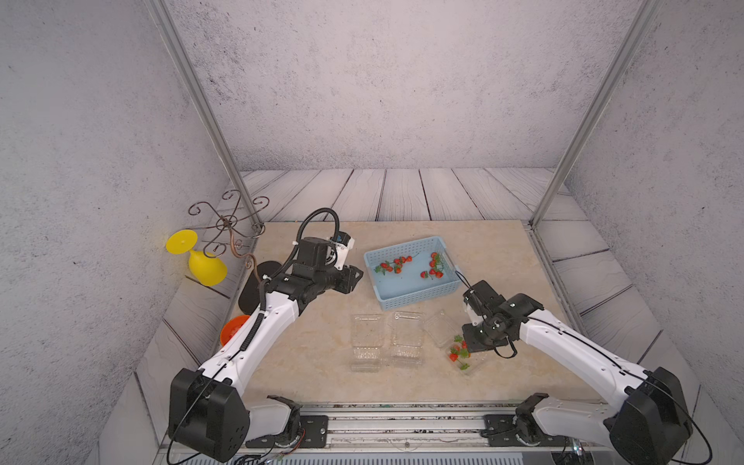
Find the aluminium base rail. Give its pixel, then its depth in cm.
(382, 424), 76.0 cm
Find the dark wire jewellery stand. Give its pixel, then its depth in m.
(229, 220), 0.802 m
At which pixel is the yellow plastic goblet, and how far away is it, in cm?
(207, 269), 78.9 cm
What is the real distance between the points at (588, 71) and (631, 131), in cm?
21.1
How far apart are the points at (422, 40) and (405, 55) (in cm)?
5.6
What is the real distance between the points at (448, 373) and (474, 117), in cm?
79.0
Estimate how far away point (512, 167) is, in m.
1.081
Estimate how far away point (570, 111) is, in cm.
92.2
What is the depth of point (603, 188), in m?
0.895
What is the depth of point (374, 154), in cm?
104.3
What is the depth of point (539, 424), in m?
0.623
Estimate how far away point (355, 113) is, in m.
0.928
